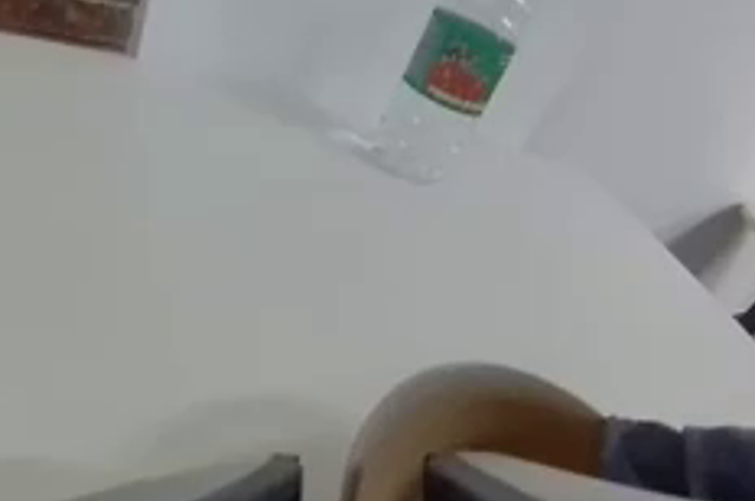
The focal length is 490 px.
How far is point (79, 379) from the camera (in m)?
0.14
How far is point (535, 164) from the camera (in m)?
0.52
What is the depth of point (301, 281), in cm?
21.9
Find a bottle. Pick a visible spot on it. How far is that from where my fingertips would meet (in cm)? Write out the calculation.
Where the fingertips would meet: at (374, 441), depth ≈ 11.0 cm
Bottle: at (460, 60), depth ≈ 30.0 cm
Forward = object depth − fingertip depth = 30.0 − 11.0 = 19.0 cm
Right of the fingertips ≈ 6.8 cm
Down from the fingertips ≈ -15.4 cm
Straight-line distance = √(forward² + right² + down²) = √(19.0² + 6.8² + (-15.4)²) = 25.4 cm
